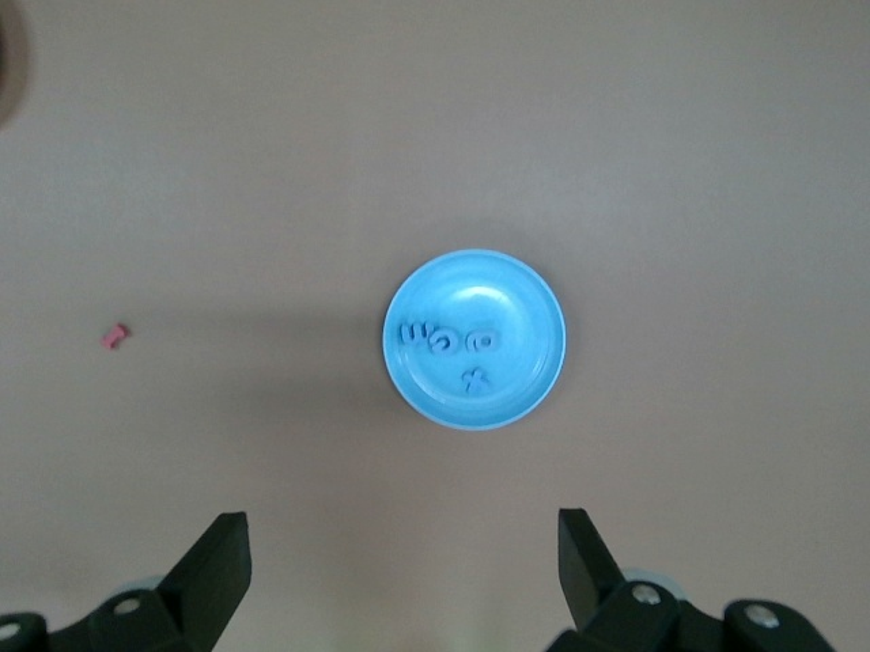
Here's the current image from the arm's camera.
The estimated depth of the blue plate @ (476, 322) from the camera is 0.589 metres.
